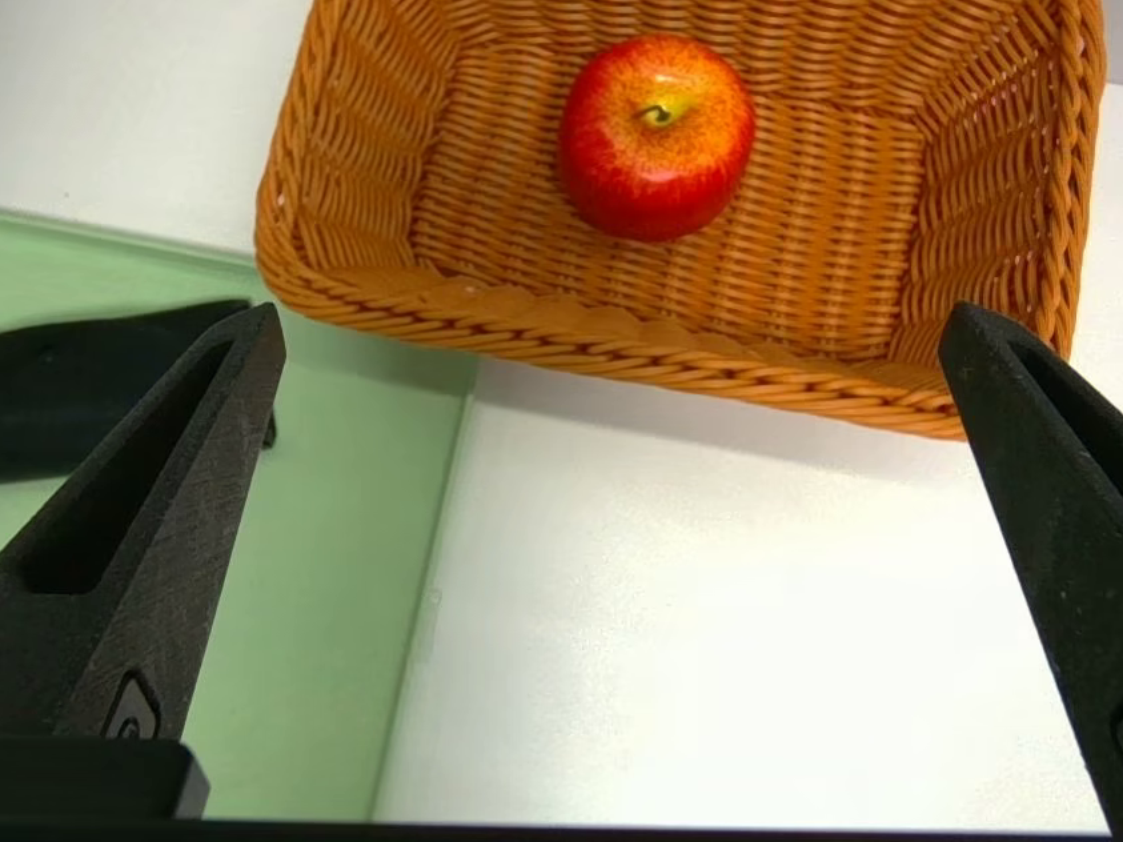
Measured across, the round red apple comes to 7.2 centimeters.
